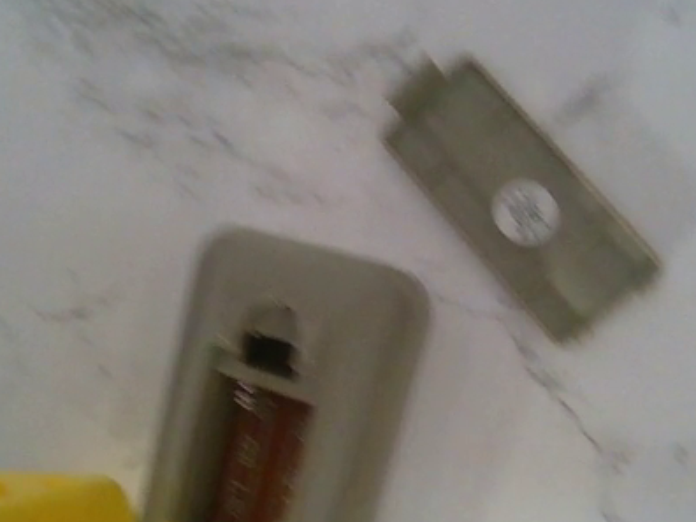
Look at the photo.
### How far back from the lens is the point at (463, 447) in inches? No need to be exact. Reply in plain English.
The camera is 5 in from the point at (463, 447).

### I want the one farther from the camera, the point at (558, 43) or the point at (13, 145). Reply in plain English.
I think the point at (13, 145).

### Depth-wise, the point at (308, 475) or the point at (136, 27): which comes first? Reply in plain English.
Pretty sure it's the point at (308, 475).

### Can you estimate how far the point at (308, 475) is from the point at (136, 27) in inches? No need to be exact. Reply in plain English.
~5 in

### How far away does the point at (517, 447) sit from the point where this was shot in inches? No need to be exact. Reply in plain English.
5 in, roughly.

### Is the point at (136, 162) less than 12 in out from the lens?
yes

